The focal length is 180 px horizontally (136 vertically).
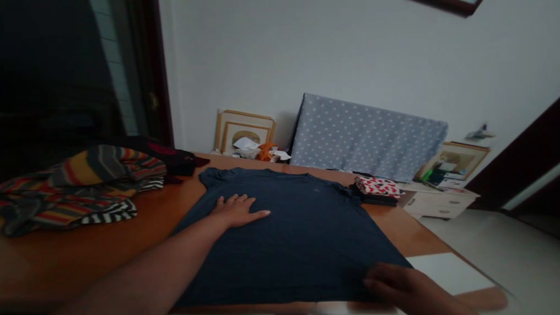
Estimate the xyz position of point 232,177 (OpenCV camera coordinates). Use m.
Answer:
(-0.182, 0.106, 0.679)

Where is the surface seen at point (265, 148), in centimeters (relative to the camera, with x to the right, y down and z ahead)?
(-12.5, -9.6, 154.0)

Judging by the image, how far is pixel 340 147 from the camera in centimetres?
151.9

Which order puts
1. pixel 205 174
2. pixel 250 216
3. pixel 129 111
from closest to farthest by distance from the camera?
pixel 250 216, pixel 205 174, pixel 129 111

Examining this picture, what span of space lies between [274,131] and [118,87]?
1.105 metres

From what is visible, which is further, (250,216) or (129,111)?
(129,111)

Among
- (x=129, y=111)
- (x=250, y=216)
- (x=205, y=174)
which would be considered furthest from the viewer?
(x=129, y=111)

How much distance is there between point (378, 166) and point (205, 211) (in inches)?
63.35

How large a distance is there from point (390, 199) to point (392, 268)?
46.5 cm

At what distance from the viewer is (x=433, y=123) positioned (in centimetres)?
148.5

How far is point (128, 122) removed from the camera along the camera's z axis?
140.9 centimetres

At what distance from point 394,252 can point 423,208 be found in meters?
1.843

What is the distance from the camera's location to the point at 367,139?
1521 millimetres

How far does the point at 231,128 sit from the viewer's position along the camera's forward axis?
1625 mm

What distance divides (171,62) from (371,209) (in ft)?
5.503

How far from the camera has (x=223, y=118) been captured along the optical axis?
161.3cm

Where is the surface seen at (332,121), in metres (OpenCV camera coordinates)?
(0.415, -0.364, 1.427)

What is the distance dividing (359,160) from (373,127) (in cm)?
39.1

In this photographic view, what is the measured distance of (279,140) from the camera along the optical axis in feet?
5.260

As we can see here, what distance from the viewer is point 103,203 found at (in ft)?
1.271

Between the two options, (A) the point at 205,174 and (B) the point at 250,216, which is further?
(A) the point at 205,174

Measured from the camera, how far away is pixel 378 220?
56.6 cm
